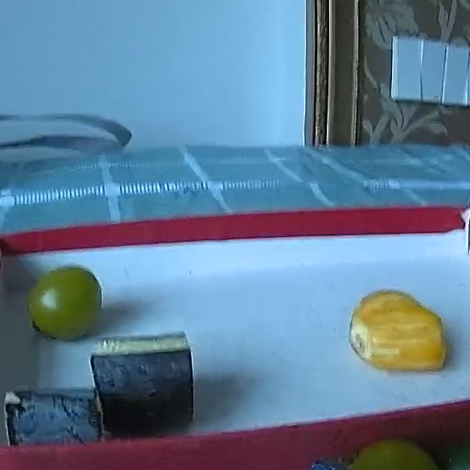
[request] If I'm facing the camera, should I look to my right or left of the yellow fruit at <394, 331> to find the green tomato at <63, 302>?
[reply] right
[request] Drawing a vertical line through the green tomato at <63, 302>, how many of the yellow fruit at <394, 331> and the green tomato at <63, 302> lie strictly to its left in the picture: none or one?
[reply] none
